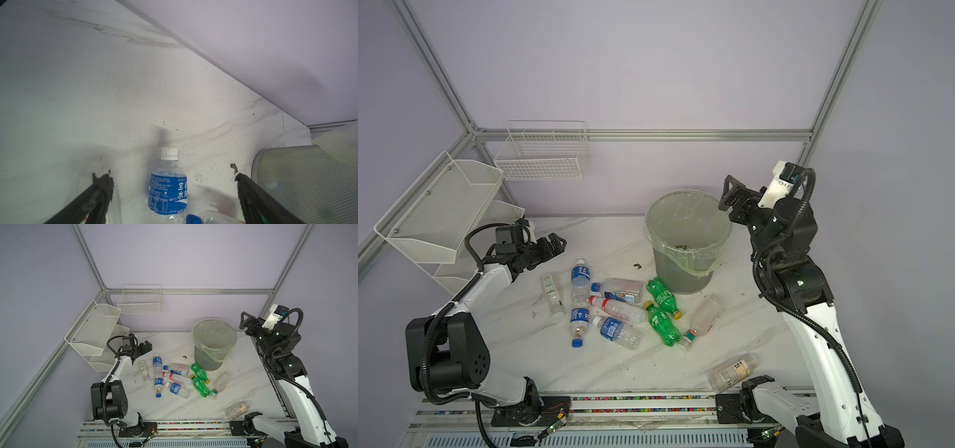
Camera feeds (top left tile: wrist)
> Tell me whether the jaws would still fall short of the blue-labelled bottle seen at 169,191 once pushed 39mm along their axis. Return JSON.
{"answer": true}
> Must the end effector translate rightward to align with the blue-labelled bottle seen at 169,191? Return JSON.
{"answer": false}
